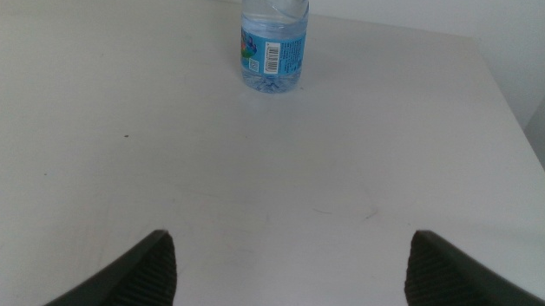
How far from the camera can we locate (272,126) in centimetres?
36.4

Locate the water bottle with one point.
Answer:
(273, 43)

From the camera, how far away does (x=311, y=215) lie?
0.29 metres

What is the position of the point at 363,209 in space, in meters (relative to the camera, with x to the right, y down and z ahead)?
(0.069, 0.043, 0.297)

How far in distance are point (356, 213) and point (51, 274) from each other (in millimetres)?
204

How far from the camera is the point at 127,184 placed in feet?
0.97

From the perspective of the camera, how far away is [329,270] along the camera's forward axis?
255 mm

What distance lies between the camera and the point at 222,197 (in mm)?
293

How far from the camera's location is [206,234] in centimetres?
26.7

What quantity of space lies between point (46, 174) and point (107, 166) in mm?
42

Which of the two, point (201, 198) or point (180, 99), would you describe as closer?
point (201, 198)

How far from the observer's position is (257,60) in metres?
0.38

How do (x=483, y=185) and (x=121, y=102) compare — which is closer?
(x=483, y=185)

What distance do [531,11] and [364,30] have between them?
0.739 feet

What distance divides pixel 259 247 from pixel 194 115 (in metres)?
0.15

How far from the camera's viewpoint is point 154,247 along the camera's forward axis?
3.97 inches

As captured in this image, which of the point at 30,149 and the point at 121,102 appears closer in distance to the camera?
the point at 30,149

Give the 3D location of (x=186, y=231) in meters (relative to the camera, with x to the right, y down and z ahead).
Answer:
(-0.059, 0.053, 0.268)
